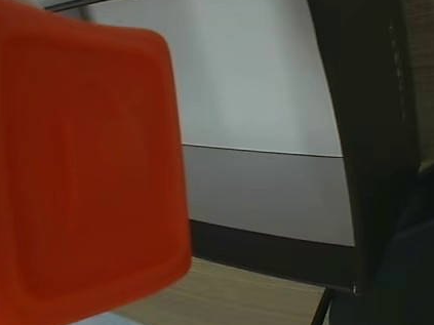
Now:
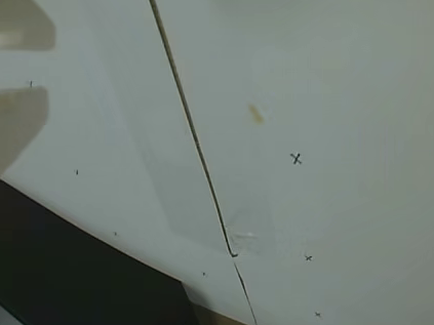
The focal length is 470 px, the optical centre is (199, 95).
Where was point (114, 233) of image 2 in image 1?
out of view
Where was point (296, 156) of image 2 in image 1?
out of view
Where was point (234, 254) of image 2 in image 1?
out of view
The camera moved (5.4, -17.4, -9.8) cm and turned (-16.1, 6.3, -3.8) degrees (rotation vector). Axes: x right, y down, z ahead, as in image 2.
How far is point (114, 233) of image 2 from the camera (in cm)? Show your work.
Match in image 1: out of view, so can't triangulate
Estimated depth ≈ 22.1 cm
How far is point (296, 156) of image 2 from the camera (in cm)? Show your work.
Match in image 1: out of view, so can't triangulate
Estimated depth ≈ 11.3 cm
